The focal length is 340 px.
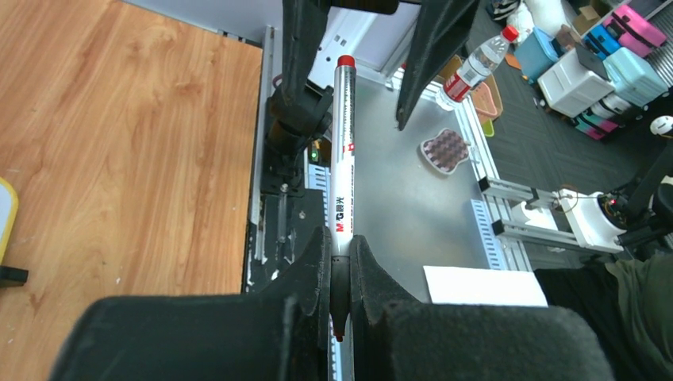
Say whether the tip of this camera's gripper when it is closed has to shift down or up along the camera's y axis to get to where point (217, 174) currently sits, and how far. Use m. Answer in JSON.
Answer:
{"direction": "up", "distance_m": 0.048}

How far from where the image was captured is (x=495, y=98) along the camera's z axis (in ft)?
8.045

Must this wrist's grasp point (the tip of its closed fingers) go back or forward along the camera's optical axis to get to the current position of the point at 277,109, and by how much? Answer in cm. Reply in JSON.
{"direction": "forward", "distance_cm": 31.7}

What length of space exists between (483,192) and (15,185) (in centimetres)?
79.1

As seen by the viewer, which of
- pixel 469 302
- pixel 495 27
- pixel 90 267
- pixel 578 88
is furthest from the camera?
pixel 495 27

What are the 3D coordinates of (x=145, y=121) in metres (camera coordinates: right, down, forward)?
(-0.287, -0.106, 0.495)

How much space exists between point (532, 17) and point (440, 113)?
3887 millimetres

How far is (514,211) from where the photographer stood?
0.783 metres

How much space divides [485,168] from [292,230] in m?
0.535

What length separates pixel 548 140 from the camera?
9.932ft

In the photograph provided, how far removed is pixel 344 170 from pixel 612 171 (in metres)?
4.179

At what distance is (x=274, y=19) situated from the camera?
717mm

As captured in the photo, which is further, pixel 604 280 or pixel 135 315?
pixel 604 280

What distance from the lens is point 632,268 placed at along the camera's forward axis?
2.866 feet

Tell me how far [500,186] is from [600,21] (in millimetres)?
3923

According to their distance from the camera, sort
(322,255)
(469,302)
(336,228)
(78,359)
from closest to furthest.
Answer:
1. (78,359)
2. (322,255)
3. (336,228)
4. (469,302)

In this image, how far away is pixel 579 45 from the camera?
3295 mm

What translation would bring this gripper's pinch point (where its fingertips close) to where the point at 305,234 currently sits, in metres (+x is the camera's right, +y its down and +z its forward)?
(-0.054, 0.043, 0.369)

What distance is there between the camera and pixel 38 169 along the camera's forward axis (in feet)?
1.320

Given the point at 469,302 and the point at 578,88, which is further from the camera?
the point at 578,88

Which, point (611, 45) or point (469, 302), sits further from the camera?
point (611, 45)

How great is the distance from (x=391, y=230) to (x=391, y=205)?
53 millimetres

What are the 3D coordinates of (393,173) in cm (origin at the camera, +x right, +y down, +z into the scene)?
(9.9, -4.0, 67.4)

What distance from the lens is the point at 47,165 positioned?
1.339ft

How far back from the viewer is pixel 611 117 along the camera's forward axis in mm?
3351

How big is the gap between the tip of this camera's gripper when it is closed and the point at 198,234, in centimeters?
35.7

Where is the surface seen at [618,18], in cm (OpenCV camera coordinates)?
(268.6, -170.6, 329.3)
